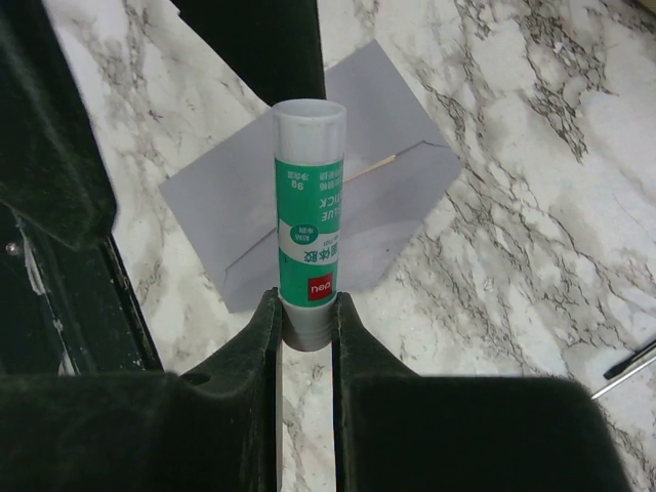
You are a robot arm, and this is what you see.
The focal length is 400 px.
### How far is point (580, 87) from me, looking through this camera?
Depth: 30.7 cm.

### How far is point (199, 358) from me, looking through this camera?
Depth: 33.8 cm.

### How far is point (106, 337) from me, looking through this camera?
Depth: 34.8 cm.

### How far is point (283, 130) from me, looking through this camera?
Depth: 9.9 cm.

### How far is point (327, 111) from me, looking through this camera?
Depth: 10.7 cm.

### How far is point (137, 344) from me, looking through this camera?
Depth: 34.6 cm.

